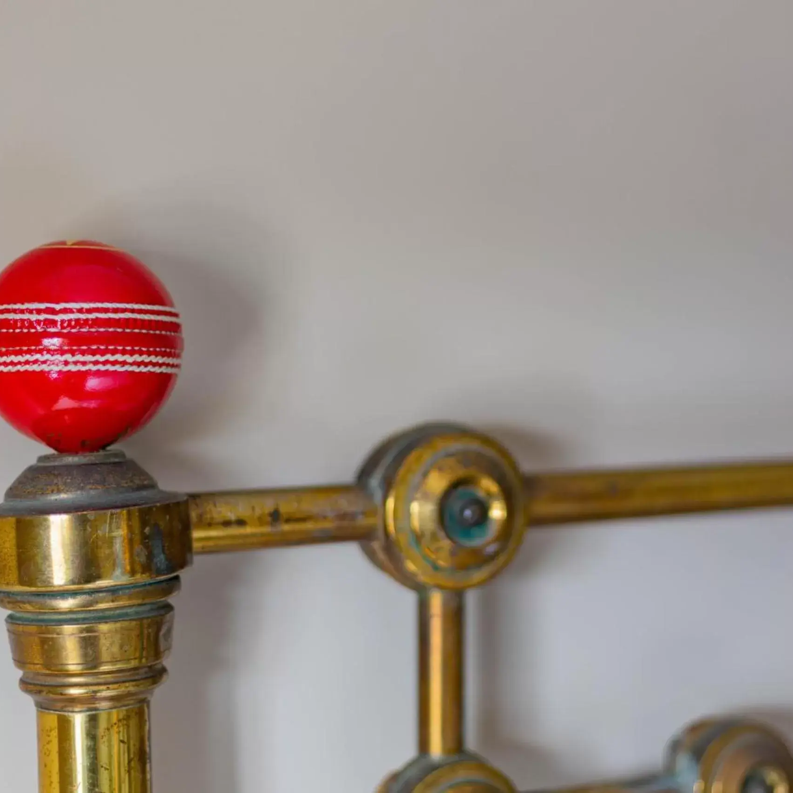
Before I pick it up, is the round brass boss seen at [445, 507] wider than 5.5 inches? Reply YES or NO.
NO
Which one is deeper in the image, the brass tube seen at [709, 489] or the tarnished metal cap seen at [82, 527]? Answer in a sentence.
It would be the brass tube.
